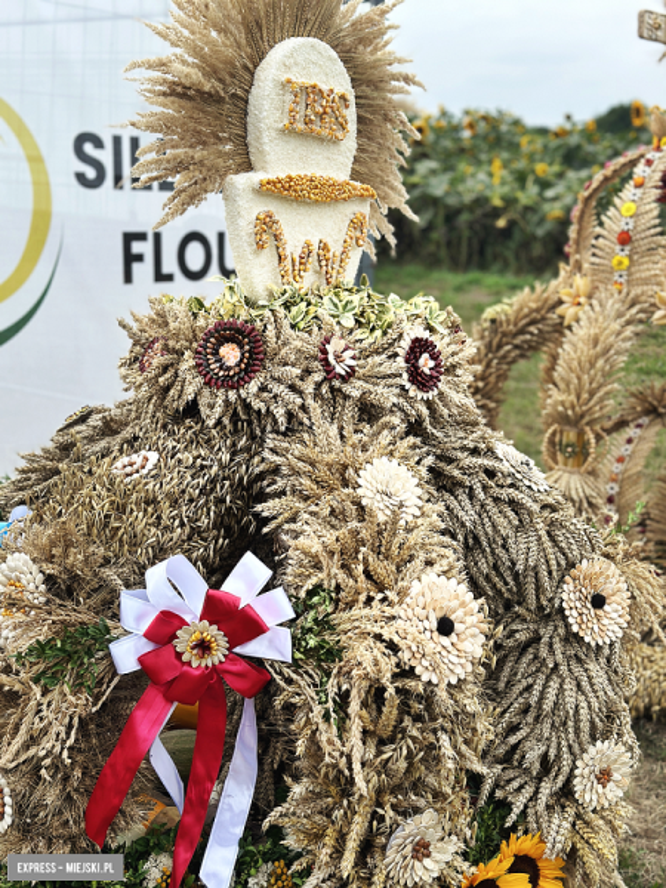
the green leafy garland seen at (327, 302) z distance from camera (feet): 5.8
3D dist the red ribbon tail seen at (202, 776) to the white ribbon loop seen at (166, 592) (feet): 0.8
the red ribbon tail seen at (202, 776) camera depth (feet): 5.0
